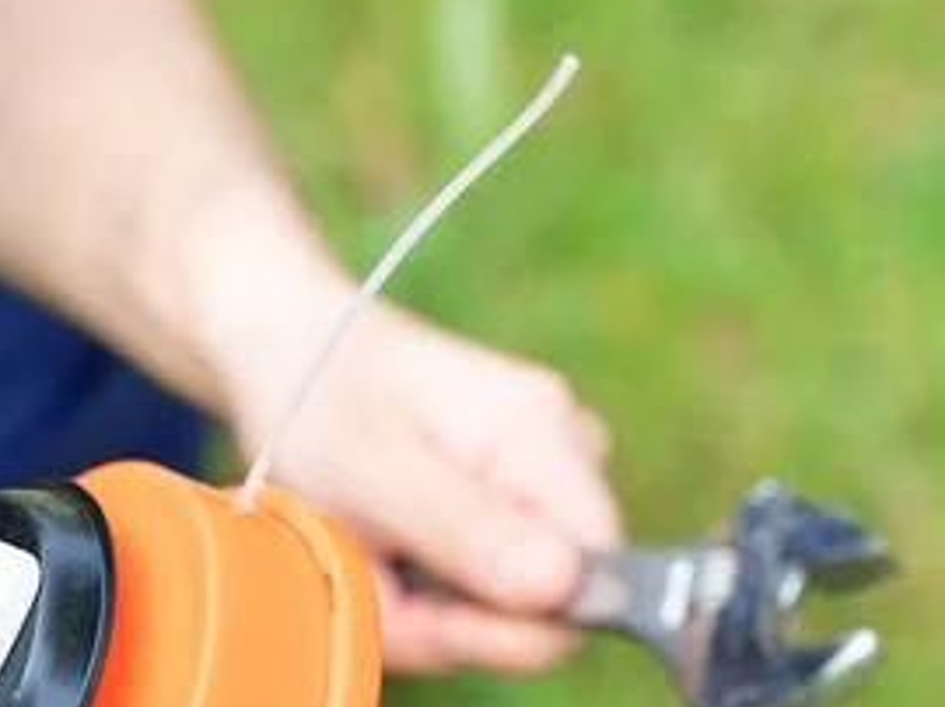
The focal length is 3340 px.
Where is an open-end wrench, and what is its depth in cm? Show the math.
Pixel: (740, 614)
Opposite edges: (400, 579), (876, 635)
Size in pixels = sqrt((876 - 400)^2 + (635 - 579)^2) = 479 px
True size ≈ 12.5 cm
Distance = focal length * true size / size in pixels = 3340 * 12.5 / 479 = 87.2 cm
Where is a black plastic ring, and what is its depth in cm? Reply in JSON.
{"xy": [19, 691], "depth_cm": 67.5}
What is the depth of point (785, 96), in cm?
146.1
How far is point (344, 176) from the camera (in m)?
1.477
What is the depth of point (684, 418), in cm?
136.7
